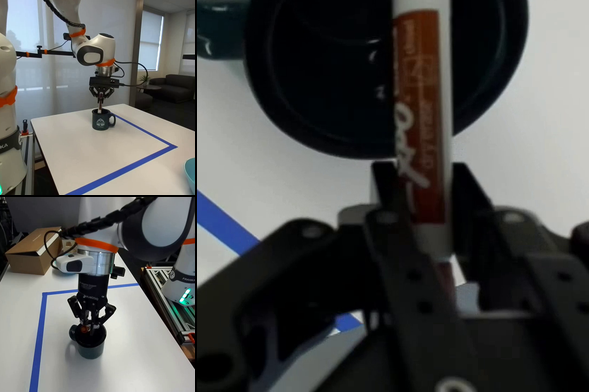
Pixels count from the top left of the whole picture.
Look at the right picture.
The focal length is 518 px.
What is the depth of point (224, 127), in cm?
32.2
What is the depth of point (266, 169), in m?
0.35
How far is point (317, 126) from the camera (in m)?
0.21
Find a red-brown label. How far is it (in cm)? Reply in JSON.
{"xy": [422, 96], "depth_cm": 15.1}
